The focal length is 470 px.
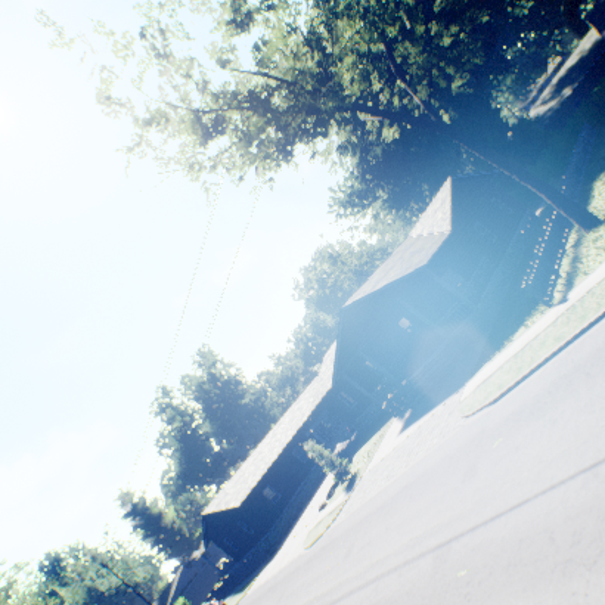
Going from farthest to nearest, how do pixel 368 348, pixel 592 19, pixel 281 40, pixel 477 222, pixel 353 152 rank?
pixel 353 152, pixel 368 348, pixel 477 222, pixel 592 19, pixel 281 40

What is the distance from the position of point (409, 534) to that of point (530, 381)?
568 centimetres

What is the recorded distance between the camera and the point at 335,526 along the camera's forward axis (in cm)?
2334

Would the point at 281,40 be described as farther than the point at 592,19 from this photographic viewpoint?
No

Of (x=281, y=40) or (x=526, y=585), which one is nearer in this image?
(x=526, y=585)

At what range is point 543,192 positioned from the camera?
59.8 feet

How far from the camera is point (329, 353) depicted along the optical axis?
43131 millimetres

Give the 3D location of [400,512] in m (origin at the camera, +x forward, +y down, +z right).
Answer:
(15.47, 7.08, 3.39)

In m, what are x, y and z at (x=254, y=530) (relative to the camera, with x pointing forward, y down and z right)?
(42.33, 20.30, -3.93)

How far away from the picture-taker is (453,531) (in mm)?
10884

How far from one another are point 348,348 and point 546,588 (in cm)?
2209

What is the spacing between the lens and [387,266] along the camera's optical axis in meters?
28.9

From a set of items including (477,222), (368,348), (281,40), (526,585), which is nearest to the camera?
(526,585)

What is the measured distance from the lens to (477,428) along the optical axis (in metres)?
14.3

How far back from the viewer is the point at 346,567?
16.9 m

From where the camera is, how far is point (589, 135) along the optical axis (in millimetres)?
35027

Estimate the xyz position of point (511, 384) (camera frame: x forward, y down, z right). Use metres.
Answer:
(13.91, 2.54, 6.52)

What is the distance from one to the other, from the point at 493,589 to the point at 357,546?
10.3m

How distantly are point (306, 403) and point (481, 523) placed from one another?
4313 cm

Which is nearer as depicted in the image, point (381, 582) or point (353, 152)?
point (381, 582)

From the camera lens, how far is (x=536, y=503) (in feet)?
27.8

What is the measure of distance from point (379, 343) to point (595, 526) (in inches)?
1072

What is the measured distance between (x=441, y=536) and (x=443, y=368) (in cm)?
1361
